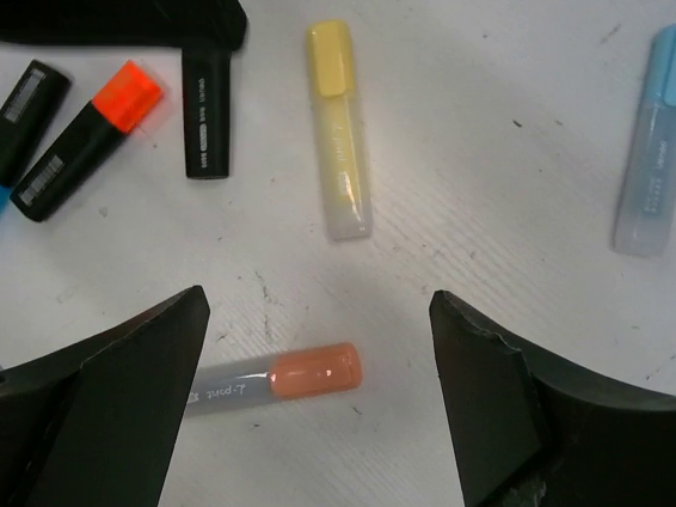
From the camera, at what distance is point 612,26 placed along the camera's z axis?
0.25m

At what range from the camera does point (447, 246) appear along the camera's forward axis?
248 mm

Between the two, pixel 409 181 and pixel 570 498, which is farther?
pixel 409 181

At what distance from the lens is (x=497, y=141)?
0.25m

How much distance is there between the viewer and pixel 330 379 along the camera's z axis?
9.21 inches

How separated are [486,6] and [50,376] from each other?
0.27 meters

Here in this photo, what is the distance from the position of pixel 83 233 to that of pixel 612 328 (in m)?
0.29

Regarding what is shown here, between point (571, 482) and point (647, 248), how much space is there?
0.21 m

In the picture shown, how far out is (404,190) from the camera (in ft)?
0.82

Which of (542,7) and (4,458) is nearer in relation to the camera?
(4,458)

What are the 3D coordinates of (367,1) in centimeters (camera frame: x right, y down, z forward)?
(1.6, -14.1, 26.0)

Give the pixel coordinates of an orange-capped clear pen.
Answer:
[277, 380]

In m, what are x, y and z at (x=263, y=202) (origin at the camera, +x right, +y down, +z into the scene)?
(-0.041, -0.028, 0.259)

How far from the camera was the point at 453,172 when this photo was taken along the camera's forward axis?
0.25m

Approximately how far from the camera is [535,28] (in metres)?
0.25

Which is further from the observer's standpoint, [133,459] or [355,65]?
[355,65]

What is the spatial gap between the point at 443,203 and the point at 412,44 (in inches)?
3.54

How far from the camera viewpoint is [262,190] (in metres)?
0.26
